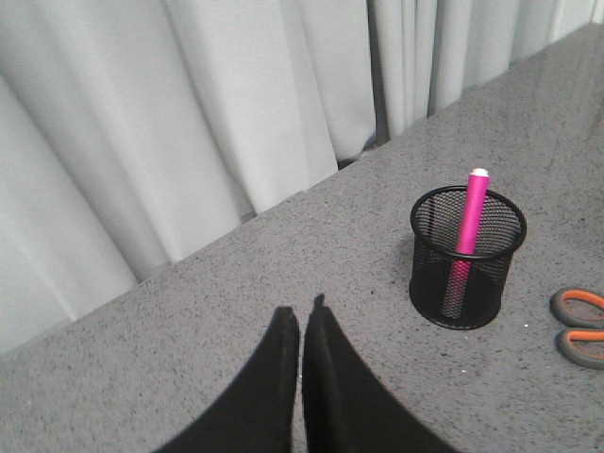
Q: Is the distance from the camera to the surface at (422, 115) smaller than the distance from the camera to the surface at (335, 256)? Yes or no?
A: No
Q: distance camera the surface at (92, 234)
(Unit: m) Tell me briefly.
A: The surface at (92, 234) sits about 0.429 m away.
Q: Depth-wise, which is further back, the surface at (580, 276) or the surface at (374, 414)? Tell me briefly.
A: The surface at (580, 276), by depth.
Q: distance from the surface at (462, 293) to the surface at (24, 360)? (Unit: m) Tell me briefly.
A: Around 0.397 m.
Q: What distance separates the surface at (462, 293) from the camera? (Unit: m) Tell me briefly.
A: Estimated at 0.379 m.
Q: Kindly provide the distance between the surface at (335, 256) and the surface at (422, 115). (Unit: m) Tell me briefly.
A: About 0.307 m.
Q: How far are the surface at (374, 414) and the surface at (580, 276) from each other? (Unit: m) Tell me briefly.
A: Somewhere around 0.445 m.
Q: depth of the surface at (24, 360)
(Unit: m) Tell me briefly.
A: About 0.433 m.
